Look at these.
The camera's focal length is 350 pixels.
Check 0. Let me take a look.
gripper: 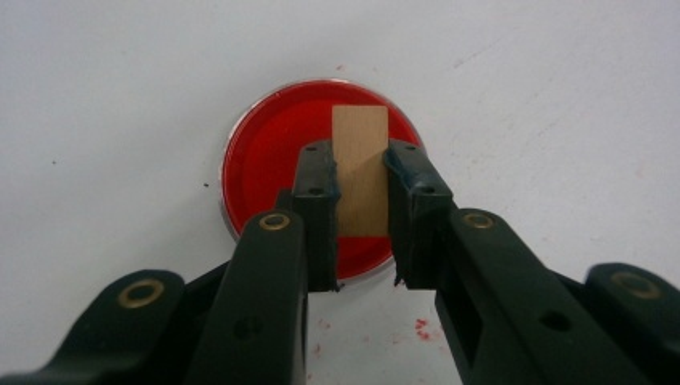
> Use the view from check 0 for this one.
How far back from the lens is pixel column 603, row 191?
~15.0 centimeters
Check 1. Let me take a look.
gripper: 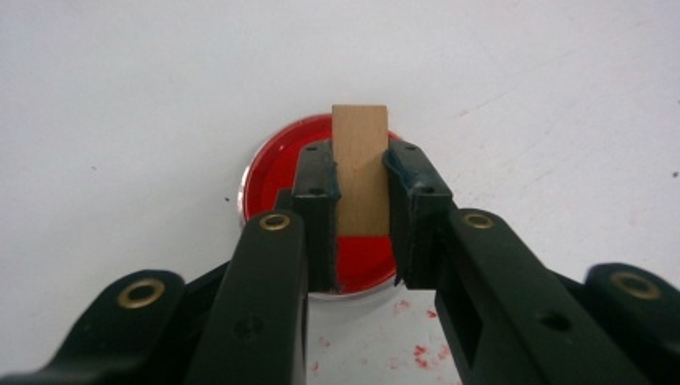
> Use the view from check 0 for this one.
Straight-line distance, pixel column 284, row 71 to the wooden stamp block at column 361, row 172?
~7.3 centimeters
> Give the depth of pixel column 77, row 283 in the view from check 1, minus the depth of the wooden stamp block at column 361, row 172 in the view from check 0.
3.6 centimeters
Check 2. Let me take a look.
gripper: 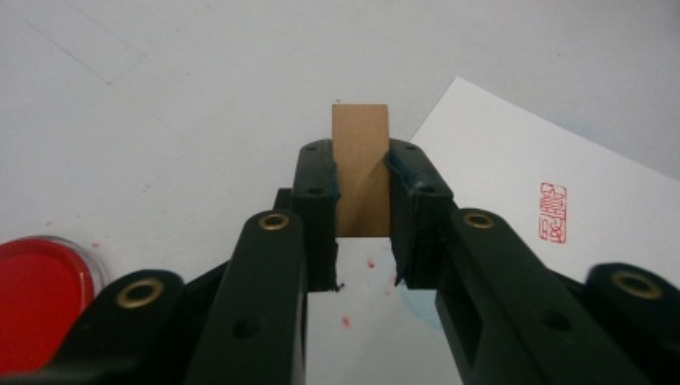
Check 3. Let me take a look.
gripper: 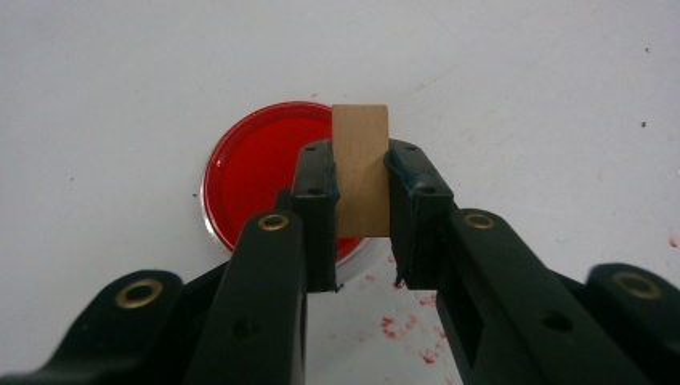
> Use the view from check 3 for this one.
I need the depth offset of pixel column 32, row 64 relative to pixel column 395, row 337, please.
~4.6 centimeters
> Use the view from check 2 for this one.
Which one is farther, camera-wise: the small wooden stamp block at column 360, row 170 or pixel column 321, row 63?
pixel column 321, row 63
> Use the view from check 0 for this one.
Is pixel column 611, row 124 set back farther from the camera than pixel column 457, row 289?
yes
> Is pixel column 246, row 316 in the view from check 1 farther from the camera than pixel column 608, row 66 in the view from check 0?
no
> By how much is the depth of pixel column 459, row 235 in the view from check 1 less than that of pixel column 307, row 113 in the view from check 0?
6.0 centimeters
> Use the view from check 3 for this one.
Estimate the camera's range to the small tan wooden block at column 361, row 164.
~10.2 centimeters
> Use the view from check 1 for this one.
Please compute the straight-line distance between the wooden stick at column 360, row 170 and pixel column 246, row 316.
~5.8 centimeters
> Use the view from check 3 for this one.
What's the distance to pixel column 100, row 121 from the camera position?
~17.3 centimeters
